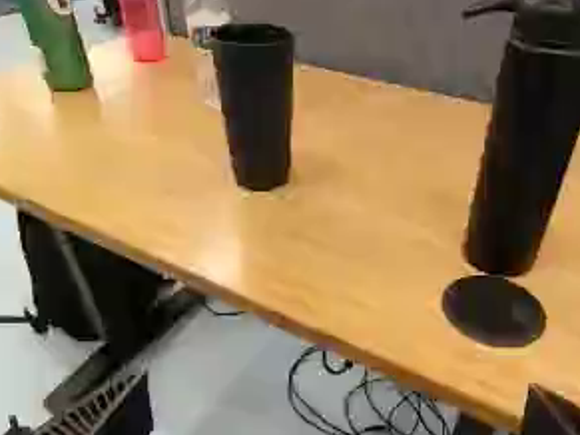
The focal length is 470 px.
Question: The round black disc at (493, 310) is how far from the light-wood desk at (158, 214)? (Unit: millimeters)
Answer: 375 millimeters

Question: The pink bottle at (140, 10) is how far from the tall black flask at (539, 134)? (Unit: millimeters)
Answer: 804 millimeters

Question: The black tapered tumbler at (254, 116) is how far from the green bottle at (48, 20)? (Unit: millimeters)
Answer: 456 millimeters

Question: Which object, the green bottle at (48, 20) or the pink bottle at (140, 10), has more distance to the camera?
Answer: the pink bottle

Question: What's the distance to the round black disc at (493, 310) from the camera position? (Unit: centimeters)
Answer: 43.2 centimeters

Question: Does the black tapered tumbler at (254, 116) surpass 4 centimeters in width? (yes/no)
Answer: yes

